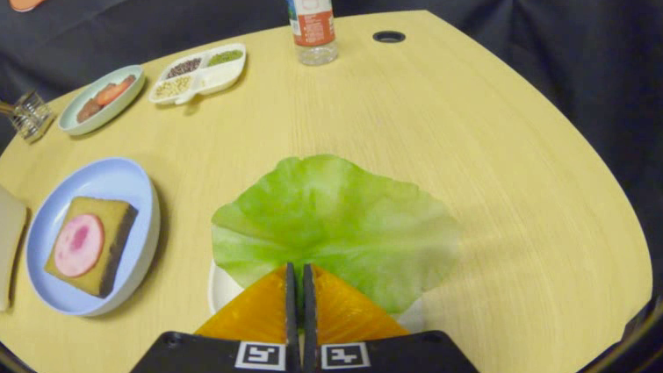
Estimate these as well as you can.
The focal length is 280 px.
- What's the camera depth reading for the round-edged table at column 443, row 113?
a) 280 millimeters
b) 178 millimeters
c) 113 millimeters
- a)
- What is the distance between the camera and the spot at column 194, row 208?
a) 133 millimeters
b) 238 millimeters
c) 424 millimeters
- b)
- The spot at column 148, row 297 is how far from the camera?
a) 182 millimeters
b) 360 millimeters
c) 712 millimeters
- a)
